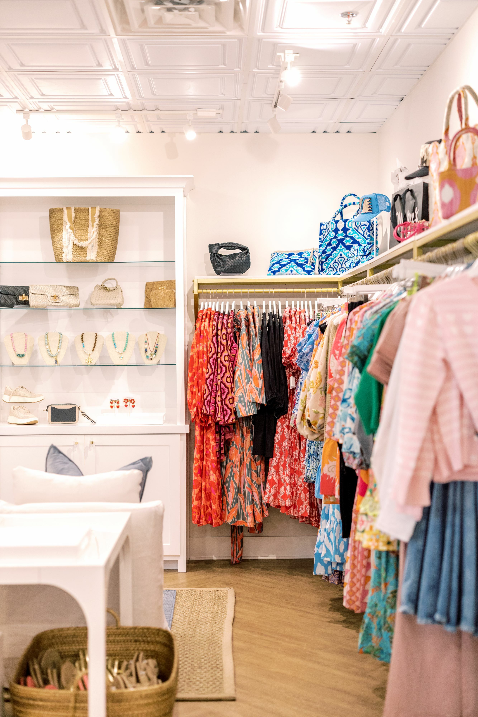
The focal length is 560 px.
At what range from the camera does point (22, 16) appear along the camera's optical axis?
250cm

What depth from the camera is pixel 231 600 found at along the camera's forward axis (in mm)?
3051

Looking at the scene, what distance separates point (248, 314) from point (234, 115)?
131cm

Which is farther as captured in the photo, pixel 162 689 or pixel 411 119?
pixel 411 119

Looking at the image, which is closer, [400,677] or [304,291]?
[400,677]

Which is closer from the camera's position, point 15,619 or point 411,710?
point 411,710

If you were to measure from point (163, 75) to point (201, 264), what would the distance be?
4.13ft

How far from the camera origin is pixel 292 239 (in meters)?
3.98

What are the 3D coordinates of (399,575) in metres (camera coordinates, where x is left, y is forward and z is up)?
(-0.48, 1.66, -0.65)

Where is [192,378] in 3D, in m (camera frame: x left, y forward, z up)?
(0.29, 3.52, -0.13)

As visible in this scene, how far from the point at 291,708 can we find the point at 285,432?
1.69 metres

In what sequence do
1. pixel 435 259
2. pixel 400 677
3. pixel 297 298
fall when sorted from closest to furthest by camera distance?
pixel 400 677 < pixel 435 259 < pixel 297 298

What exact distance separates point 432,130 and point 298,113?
3.13ft

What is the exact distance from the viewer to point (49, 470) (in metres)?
2.34

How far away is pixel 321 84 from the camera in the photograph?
3205mm

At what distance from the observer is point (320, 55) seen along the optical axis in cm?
288

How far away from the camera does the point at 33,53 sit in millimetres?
2844

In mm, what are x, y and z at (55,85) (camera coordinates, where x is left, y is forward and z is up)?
(1061, 3211, 1577)

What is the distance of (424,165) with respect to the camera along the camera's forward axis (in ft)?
7.41

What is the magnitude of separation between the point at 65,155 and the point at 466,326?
3.31 metres

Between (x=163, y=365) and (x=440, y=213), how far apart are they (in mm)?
2380

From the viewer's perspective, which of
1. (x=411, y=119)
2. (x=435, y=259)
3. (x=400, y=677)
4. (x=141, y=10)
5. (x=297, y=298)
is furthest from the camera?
(x=297, y=298)

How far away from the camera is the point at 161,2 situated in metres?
2.39
